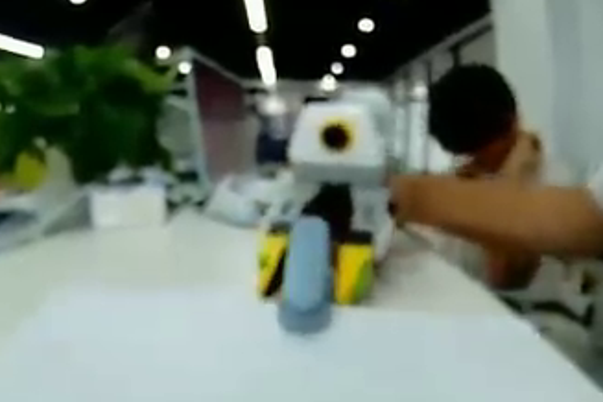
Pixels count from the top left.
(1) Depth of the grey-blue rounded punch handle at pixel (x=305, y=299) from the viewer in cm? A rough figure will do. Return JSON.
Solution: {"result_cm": 19}
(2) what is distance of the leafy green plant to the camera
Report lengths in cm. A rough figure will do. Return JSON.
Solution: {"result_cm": 42}
